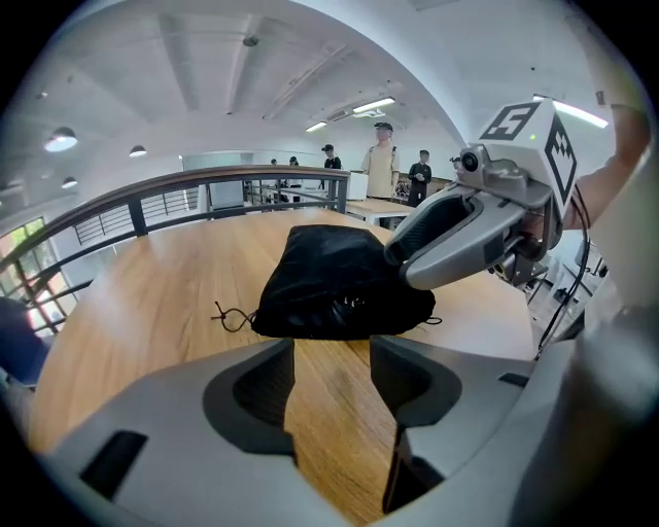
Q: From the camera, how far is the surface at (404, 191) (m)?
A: approximately 3.605 m
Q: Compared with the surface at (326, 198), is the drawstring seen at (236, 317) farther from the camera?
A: nope
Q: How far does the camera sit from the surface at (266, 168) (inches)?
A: approximately 29.1 in
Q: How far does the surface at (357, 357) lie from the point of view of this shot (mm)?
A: approximately 156 mm
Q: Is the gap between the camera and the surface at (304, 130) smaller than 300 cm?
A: nope
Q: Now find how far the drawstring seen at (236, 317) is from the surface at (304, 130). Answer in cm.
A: approximately 675.3 cm
